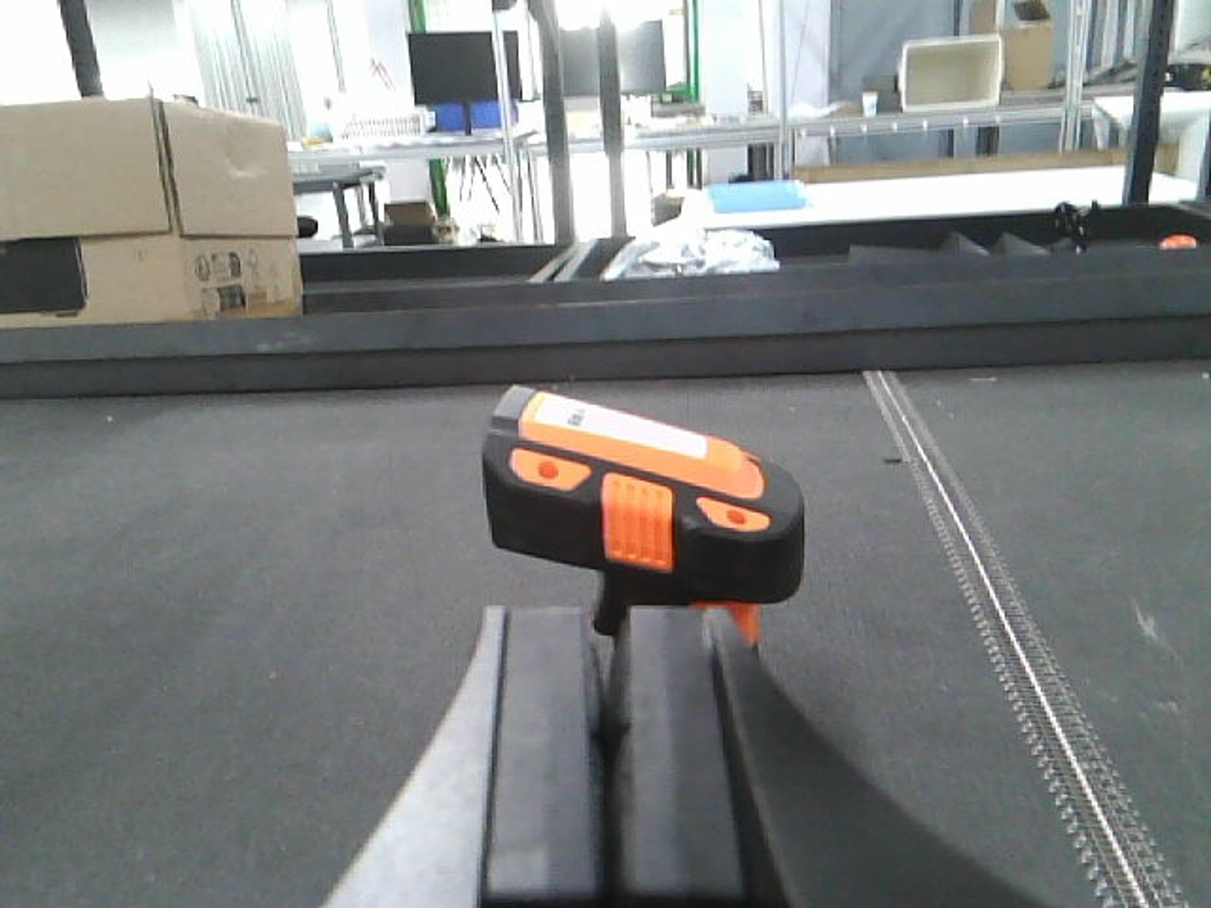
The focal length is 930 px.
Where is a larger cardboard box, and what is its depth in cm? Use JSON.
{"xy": [148, 209], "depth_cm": 94.2}
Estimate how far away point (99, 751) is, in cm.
44.0
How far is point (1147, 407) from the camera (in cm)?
74.1
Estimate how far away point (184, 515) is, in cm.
69.1
